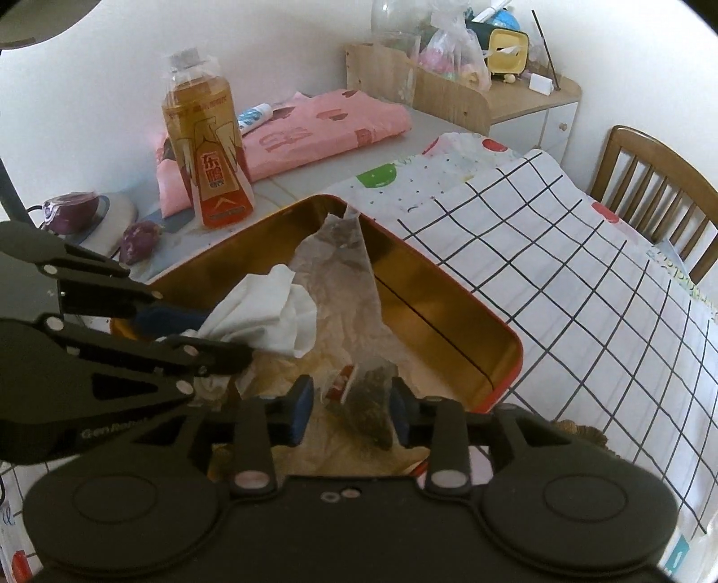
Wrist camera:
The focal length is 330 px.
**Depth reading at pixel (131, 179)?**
around 42.8 centimetres

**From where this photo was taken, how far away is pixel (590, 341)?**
around 22.5 centimetres

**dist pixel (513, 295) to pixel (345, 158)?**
around 26.8 centimetres

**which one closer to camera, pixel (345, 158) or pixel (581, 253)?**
pixel (581, 253)

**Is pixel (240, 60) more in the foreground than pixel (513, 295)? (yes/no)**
no

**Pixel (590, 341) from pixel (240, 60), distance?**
around 66.2 centimetres

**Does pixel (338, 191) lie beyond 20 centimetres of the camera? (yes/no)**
yes

